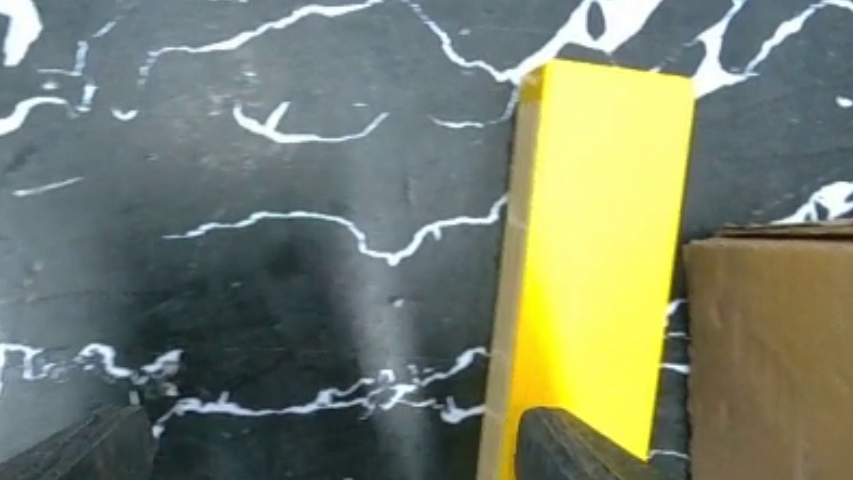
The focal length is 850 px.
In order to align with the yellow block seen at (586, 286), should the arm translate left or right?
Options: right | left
right
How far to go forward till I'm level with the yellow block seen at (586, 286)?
0.8 in
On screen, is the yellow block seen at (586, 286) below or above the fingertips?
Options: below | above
above
